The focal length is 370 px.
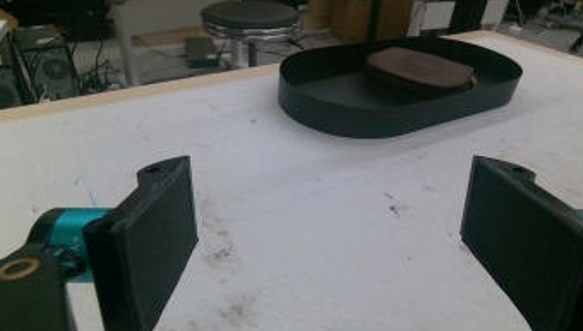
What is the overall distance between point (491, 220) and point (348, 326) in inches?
4.34

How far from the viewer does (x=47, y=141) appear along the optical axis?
0.30 metres

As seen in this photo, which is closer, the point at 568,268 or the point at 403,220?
the point at 568,268

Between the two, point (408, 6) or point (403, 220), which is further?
point (408, 6)

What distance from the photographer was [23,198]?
0.24 meters

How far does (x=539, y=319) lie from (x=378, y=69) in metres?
0.35

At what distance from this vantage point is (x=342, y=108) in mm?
315

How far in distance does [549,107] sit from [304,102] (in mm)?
287

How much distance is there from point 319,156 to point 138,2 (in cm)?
161.2

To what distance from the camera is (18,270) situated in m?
0.06

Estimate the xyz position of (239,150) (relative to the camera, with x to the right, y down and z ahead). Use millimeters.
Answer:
(-42, -12, 304)

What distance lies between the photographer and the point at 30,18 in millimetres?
2142

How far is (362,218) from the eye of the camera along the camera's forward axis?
24.4 centimetres

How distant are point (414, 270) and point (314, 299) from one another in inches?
2.45

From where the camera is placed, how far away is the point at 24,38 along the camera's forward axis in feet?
4.45

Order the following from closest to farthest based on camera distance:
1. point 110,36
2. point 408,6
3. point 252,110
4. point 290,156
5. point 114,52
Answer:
point 290,156 < point 252,110 < point 114,52 < point 110,36 < point 408,6

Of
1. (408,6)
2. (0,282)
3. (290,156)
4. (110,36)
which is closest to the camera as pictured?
(0,282)

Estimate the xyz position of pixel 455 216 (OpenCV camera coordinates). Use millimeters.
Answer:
(111, 35, 250)

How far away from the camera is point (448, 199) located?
0.871 ft

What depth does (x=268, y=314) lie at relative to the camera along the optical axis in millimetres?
183

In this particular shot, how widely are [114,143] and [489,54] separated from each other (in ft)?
1.45

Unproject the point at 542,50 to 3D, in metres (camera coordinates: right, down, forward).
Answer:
(0.406, -0.186, 0.596)
